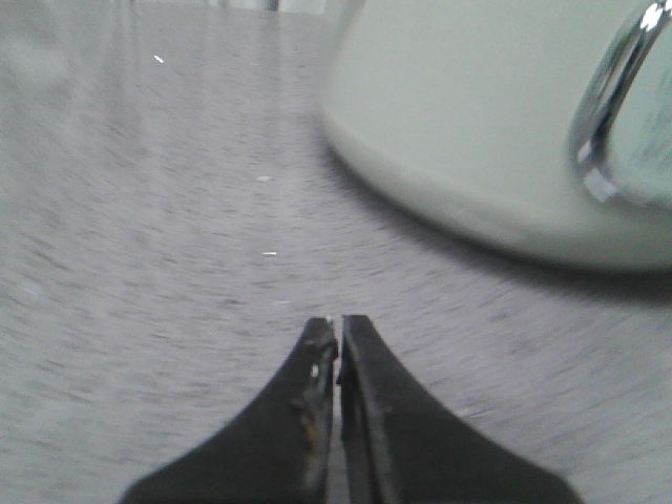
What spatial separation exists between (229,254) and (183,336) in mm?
49

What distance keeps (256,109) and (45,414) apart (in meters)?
0.253

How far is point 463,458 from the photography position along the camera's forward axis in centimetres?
6.0

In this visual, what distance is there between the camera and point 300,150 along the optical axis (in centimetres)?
31.4

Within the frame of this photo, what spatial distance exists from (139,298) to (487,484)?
16.2 cm

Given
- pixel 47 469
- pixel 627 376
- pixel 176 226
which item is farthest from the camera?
pixel 176 226

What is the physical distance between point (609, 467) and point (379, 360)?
111 mm

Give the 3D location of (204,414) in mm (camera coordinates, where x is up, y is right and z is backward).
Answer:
(-55, -39, -155)

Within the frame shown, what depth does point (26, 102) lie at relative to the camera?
12.58 inches

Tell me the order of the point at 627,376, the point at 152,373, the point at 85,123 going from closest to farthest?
the point at 152,373 < the point at 627,376 < the point at 85,123

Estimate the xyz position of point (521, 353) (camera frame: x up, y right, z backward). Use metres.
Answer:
(-0.045, 0.068, -0.193)

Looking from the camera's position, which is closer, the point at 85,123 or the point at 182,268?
the point at 182,268

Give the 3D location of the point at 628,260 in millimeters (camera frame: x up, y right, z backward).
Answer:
(-12, 122, -219)

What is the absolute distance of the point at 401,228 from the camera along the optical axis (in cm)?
25.5

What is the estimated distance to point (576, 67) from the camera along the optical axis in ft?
0.580

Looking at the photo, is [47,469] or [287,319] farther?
[287,319]

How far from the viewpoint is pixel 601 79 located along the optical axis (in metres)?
0.174

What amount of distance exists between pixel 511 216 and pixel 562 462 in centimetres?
9.2

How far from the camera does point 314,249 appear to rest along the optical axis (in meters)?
0.231

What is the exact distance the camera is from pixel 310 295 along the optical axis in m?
0.205

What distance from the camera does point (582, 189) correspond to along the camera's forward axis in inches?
7.60

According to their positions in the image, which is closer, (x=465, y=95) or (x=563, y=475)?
(x=563, y=475)

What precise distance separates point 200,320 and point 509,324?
11.9cm
